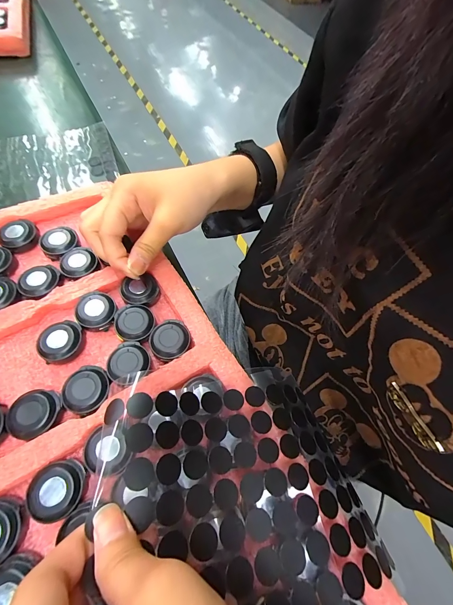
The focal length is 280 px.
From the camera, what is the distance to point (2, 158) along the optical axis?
312 mm

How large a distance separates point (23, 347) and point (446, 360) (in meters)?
0.257

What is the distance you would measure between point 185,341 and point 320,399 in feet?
0.457

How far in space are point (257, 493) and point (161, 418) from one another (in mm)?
65

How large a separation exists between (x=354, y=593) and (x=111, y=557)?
0.120 meters

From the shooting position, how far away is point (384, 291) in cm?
15.0

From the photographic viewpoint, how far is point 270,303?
25.8 cm

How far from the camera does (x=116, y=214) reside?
19.8cm

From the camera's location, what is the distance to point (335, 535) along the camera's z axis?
0.151 m

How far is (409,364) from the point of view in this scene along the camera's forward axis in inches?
5.56

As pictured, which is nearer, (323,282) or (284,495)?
(284,495)

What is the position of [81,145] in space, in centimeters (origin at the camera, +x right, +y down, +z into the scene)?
(-17.0, -18.5, 33.2)

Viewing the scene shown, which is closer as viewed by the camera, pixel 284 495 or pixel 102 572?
pixel 102 572

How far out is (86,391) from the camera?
0.182 metres

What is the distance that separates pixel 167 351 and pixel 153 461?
7.5 cm

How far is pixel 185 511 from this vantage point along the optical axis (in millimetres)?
136

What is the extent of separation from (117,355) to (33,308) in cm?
7.5

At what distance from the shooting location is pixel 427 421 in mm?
139

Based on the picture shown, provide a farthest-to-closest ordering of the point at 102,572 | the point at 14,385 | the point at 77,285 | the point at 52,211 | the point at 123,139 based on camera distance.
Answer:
1. the point at 123,139
2. the point at 52,211
3. the point at 77,285
4. the point at 14,385
5. the point at 102,572

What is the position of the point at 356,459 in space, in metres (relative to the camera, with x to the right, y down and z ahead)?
(0.117, 0.141, 0.253)

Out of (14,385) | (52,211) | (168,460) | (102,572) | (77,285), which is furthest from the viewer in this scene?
(52,211)

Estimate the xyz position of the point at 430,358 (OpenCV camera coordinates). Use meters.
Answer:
(0.095, 0.026, 0.132)

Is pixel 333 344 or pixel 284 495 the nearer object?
pixel 284 495
